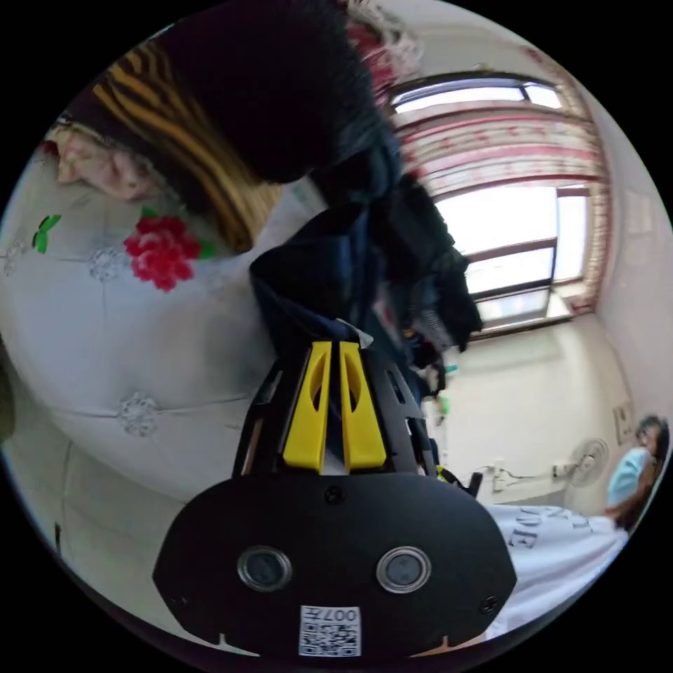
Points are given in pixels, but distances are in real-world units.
**How much is the distance from pixel (x=216, y=282) to pixel (x=484, y=400)?**
Approximately 355.4 cm

**100 cm: is pixel (x=476, y=286) farther than that from the camera?**
Yep

**Which of pixel (x=408, y=239) and pixel (x=207, y=216) is the camera farther from?**
Pixel (x=408, y=239)

